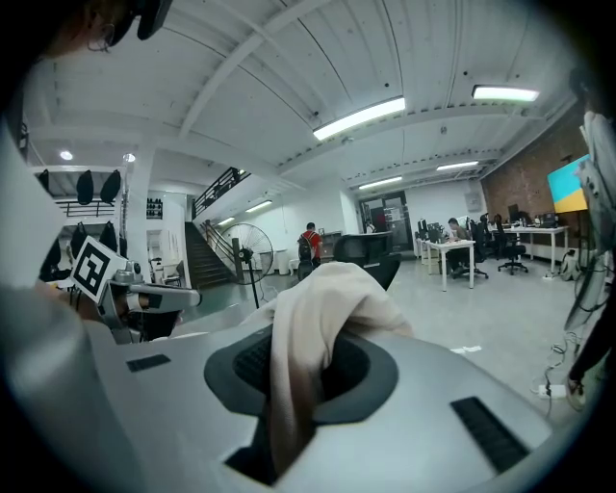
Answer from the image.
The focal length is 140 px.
distance camera point (x=218, y=180)
Roughly is fine.
4.9 metres
distance camera point (x=291, y=230)
Roughly is fine.
4.5 metres
distance camera point (x=405, y=160)
Roughly is fine.
3.2 metres
distance camera point (x=207, y=176)
Roughly is fine.
5.4 metres
distance camera point (x=342, y=194)
Roughly is fine.
3.9 metres
distance camera point (x=399, y=148)
Roughly is fine.
2.7 metres
How far from point (x=342, y=194) is point (x=405, y=160)? Roughly is fine.
2.0 metres
